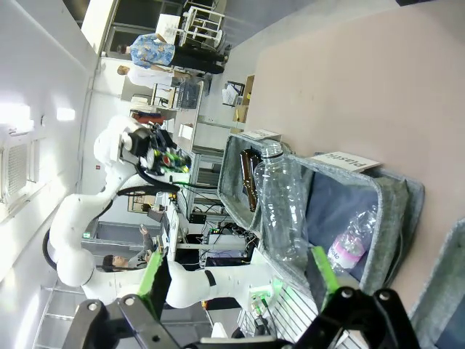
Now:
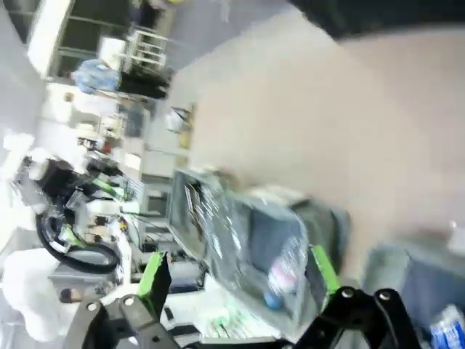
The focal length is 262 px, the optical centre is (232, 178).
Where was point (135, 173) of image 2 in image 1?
[187, 143]
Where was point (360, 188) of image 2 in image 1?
[439, 156]
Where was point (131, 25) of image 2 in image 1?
[185, 1]
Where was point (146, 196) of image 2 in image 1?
[196, 167]
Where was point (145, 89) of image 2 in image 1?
[201, 64]
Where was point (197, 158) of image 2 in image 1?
[253, 126]
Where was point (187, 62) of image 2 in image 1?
[244, 37]
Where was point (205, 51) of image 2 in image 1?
[262, 26]
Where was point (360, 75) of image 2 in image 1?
[436, 31]
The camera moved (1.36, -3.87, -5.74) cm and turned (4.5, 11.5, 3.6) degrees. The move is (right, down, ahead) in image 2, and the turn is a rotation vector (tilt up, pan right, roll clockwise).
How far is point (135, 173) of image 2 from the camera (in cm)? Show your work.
Same point in image 1: (187, 143)
Lens distortion: too large to triangulate
Depth: about 209.3 cm
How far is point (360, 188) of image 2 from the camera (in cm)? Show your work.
Same point in image 1: (439, 156)
Lens distortion: too large to triangulate
Depth: about 39.9 cm
